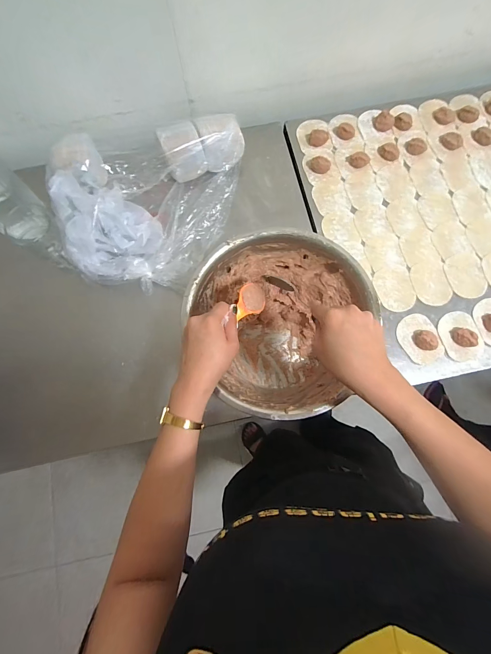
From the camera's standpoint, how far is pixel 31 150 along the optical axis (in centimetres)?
63.0

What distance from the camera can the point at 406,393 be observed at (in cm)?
29.8

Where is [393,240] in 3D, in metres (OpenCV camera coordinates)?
(0.296, -0.173, 0.587)

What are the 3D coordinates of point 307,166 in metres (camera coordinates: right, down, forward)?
(0.131, -0.339, 0.622)

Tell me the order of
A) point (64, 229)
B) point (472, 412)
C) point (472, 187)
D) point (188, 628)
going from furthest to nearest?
1. point (472, 412)
2. point (472, 187)
3. point (64, 229)
4. point (188, 628)

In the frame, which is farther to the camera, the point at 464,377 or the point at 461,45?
the point at 464,377

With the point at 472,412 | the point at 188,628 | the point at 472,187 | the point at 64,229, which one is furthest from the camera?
the point at 472,412

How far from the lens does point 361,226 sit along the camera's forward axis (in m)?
0.594

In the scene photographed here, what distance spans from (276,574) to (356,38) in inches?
36.88

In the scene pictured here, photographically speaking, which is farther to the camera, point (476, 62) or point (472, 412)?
point (472, 412)

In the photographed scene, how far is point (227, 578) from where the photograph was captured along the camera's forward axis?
336 mm

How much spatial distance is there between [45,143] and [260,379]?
67.3 centimetres

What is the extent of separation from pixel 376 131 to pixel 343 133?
7.8 cm

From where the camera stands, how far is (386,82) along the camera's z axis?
2.151 feet

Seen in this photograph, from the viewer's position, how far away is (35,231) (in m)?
0.555

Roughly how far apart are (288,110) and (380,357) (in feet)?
2.037

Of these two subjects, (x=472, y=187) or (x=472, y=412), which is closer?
(x=472, y=187)

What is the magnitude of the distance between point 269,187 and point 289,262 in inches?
8.93

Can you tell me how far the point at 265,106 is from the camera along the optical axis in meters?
0.634

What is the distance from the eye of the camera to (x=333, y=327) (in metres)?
0.315

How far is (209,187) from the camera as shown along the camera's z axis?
1.850ft

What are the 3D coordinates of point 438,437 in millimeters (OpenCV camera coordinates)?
(186, 107, 282)

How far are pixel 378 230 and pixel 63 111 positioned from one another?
671 millimetres
